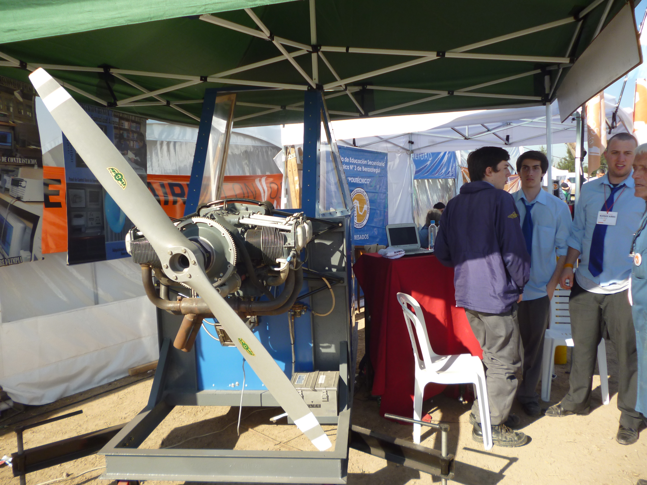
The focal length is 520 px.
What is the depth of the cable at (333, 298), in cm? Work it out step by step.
Opposite edges: (326, 278), (314, 315)
True span: about 21.8 cm
Apparent span = sqrt((326 - 314)^2 + (315 - 278)^2) = 39 px
Distance from the camera = focal length * true span / apparent span = 520 * 21.8 / 39 = 290.7 cm
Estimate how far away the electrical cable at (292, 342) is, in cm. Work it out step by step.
Opposite edges: (290, 311), (292, 376)
True span: about 37.1 cm
Apparent span = sqrt((292 - 290)^2 + (376 - 311)^2) = 65 px
Distance from the camera = focal length * true span / apparent span = 520 * 37.1 / 65 = 296.8 cm
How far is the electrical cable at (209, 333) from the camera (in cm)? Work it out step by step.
Opposite edges: (202, 320), (219, 340)
True span: about 13.2 cm
Apparent span = sqrt((219 - 202)^2 + (340 - 320)^2) = 26 px
Distance from the camera = focal length * true span / apparent span = 520 * 13.2 / 26 = 264.0 cm
